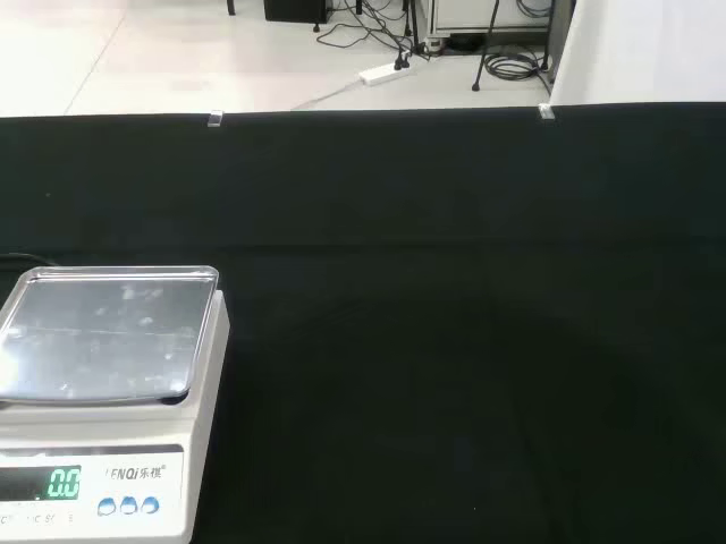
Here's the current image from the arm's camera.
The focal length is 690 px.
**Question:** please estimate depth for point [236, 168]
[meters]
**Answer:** 0.939 meters.

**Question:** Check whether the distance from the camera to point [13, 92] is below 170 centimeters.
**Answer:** No.

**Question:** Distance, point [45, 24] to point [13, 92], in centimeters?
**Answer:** 76.0 centimeters.

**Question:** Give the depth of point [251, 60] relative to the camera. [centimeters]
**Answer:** 313.9 centimeters.

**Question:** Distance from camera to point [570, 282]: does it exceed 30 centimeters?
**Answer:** Yes.

